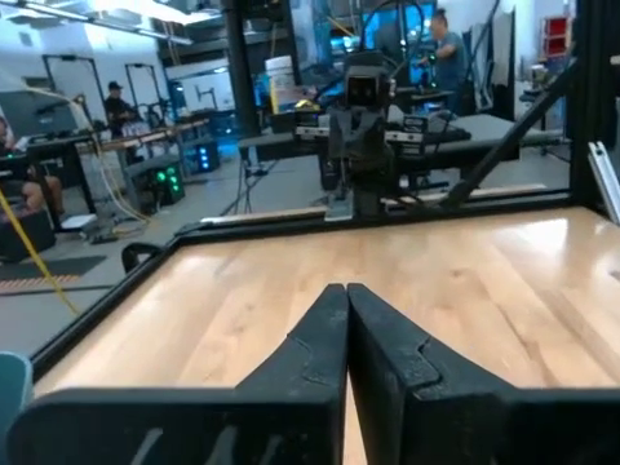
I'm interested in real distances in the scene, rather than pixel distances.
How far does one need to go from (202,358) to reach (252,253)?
0.966 feet

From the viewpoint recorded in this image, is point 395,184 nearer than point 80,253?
Yes

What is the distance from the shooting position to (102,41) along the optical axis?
501.0 centimetres

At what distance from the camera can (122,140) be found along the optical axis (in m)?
4.63

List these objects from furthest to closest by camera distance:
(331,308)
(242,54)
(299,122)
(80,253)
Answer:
(80,253)
(242,54)
(299,122)
(331,308)

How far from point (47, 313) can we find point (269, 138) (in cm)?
233.5

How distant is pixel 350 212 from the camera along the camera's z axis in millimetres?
791

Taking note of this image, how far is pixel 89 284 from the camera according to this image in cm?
305.1

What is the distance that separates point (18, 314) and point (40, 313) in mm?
164

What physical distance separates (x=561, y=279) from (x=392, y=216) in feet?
1.03

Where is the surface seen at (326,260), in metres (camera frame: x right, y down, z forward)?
(0.025, 0.043, 0.650)

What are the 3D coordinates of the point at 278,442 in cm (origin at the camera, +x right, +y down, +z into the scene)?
(-0.3, 1.8, 3.6)

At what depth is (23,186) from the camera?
4.00 metres

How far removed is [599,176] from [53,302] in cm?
313.5

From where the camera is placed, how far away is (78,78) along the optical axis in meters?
4.76

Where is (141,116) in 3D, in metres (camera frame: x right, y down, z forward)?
(-2.029, -1.393, 5.037)

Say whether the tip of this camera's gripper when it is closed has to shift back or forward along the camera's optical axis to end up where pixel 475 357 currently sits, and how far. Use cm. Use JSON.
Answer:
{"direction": "forward", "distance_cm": 27.1}

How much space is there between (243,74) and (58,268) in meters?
3.12

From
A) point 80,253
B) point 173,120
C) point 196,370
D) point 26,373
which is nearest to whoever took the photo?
point 26,373

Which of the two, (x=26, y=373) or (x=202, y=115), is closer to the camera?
(x=26, y=373)

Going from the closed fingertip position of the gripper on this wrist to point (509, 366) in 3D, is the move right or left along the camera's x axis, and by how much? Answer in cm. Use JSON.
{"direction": "right", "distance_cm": 16.5}

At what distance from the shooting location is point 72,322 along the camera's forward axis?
0.53 metres

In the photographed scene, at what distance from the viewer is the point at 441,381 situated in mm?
60

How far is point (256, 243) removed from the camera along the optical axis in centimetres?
77.1

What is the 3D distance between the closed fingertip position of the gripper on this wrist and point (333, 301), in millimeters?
16

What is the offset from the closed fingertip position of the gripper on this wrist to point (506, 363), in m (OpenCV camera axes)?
(0.164, 0.096, 0.258)

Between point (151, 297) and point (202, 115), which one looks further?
point (202, 115)
